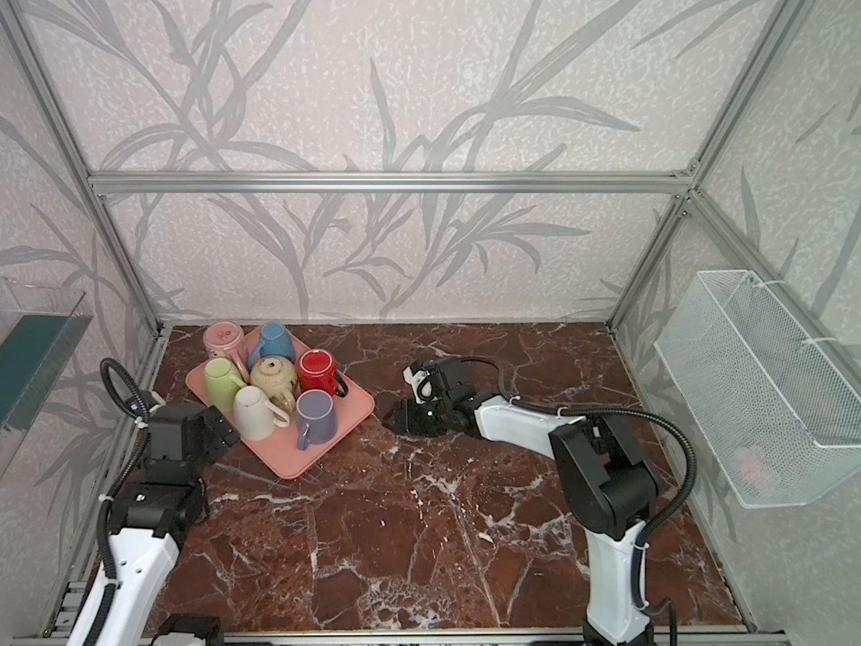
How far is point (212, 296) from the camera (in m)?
1.214
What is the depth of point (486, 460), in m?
0.998
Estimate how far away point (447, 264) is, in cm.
115.6
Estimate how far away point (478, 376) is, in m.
1.138
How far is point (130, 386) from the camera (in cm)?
56.8
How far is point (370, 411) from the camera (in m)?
1.056
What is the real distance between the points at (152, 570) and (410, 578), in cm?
48.9
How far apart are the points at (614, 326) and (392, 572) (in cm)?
87.3
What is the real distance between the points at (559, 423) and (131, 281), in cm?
98.6
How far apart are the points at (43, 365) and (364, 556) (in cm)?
59.5
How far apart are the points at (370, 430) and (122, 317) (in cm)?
65.0
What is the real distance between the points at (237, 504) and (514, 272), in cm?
82.1
